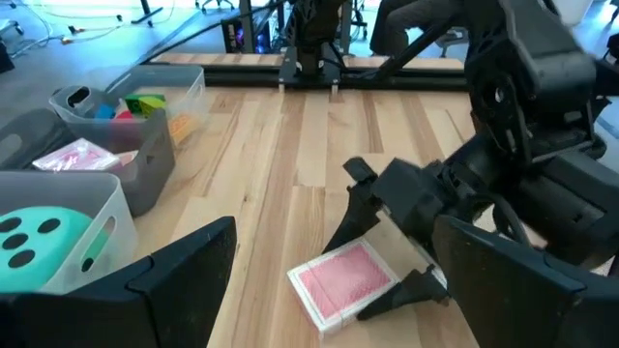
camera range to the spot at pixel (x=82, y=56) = 302.5 centimetres
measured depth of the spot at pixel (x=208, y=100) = 61.2 centimetres
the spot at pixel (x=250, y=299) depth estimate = 30.3 centimetres
